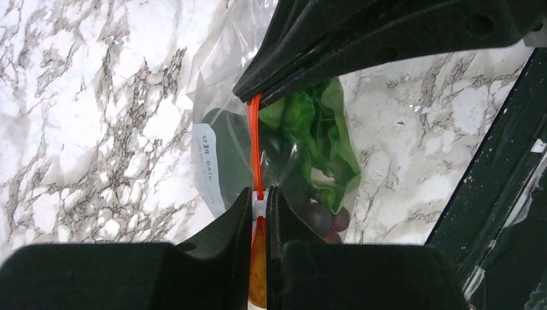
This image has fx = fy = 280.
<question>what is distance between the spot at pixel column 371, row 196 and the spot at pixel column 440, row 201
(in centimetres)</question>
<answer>8.1</answer>
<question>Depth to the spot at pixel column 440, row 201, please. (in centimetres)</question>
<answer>33.0</answer>
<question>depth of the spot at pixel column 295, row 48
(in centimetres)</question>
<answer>12.1</answer>
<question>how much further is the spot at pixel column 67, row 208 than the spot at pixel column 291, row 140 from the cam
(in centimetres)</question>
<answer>21.4</answer>
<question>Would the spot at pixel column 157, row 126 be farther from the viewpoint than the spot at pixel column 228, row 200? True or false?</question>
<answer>true</answer>
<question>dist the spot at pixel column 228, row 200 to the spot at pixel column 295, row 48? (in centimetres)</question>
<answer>8.8</answer>
